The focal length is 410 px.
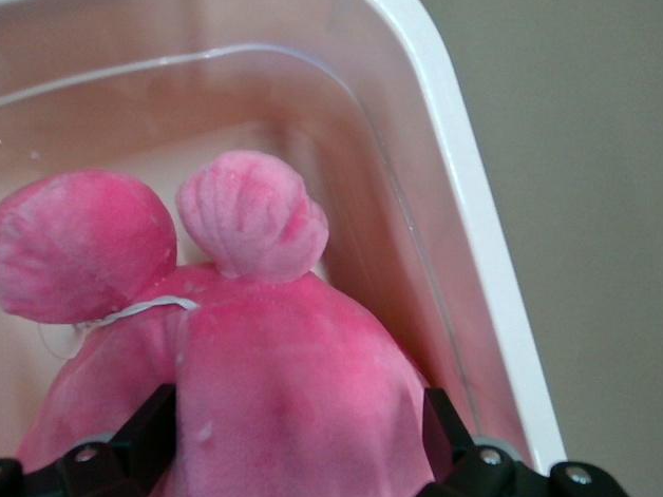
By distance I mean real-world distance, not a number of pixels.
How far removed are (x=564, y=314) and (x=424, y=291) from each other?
162mm

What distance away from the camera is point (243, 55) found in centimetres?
18.0

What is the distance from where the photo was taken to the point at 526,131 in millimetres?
268

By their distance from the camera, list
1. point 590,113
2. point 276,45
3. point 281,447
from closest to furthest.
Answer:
point 281,447
point 276,45
point 590,113

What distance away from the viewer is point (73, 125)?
19.5 cm

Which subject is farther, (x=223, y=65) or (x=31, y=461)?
(x=223, y=65)

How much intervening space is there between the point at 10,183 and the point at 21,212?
0.11 m

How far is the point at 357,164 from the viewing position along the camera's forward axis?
0.22 metres

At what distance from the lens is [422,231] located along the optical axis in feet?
0.51

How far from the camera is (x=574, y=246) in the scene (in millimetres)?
278

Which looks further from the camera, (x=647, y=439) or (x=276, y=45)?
(x=647, y=439)

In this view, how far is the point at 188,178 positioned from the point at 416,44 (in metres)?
0.10

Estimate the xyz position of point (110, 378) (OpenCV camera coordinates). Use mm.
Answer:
(-81, 48, 149)

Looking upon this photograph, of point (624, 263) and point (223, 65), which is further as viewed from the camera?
point (624, 263)

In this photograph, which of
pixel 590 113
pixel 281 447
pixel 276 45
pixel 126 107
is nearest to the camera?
pixel 281 447

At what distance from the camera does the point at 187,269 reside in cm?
17.6

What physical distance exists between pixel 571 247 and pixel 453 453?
218 millimetres

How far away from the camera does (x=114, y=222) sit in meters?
0.15

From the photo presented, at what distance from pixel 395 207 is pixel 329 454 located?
101mm

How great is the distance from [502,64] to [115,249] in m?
0.25

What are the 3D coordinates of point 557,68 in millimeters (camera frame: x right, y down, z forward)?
(151, -121, 269)

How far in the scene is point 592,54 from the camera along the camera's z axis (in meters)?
0.27

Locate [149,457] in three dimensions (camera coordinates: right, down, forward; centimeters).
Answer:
(-5.5, 6.3, 12.2)
